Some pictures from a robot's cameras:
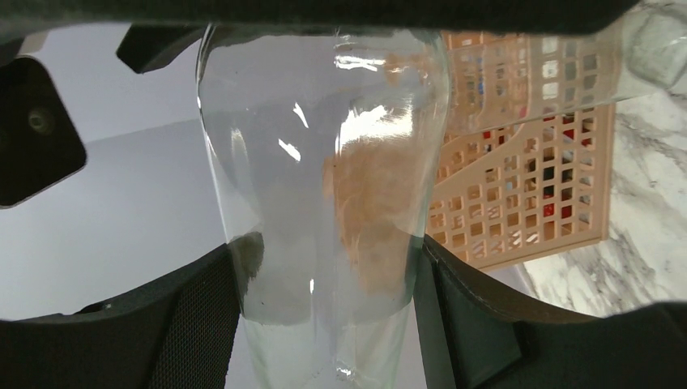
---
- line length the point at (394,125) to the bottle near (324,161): 1.0 inches
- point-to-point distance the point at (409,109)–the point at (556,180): 12.6 inches
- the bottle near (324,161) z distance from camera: 4.3 inches
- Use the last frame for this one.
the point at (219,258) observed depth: 4.5 inches
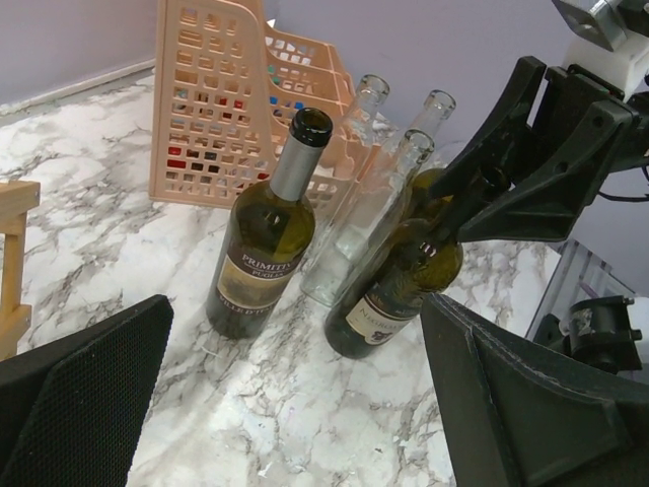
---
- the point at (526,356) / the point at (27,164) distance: 24.2 inches
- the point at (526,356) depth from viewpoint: 3.6 inches
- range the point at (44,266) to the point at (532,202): 18.9 inches
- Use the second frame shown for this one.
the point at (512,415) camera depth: 3.3 inches
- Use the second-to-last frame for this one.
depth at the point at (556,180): 14.1 inches
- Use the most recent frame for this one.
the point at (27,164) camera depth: 21.0 inches
